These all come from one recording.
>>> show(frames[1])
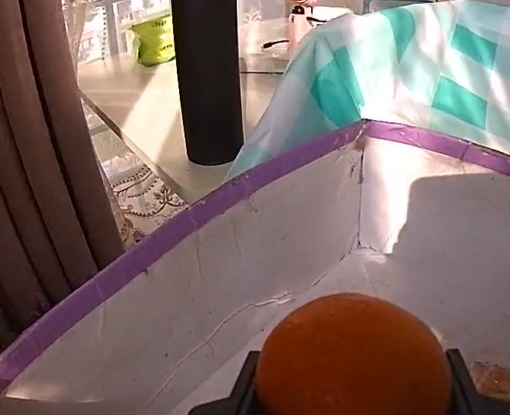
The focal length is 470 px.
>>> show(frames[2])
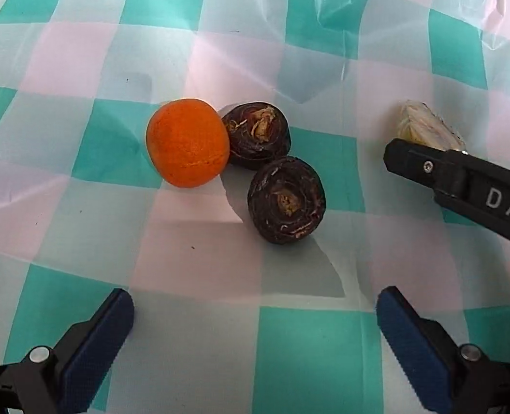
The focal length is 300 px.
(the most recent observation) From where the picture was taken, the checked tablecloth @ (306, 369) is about 10.8 centimeters away.
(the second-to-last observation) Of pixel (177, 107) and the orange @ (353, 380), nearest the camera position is the orange @ (353, 380).
